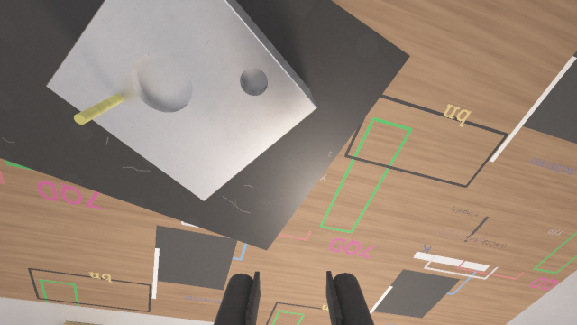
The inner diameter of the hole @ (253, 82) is 0.015 metres.
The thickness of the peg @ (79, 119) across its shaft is 0.005 metres.
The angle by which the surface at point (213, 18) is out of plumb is 90°.
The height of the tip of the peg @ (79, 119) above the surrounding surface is 0.031 metres.
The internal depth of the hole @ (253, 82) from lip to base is 0.009 metres.
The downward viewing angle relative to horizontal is 59°.
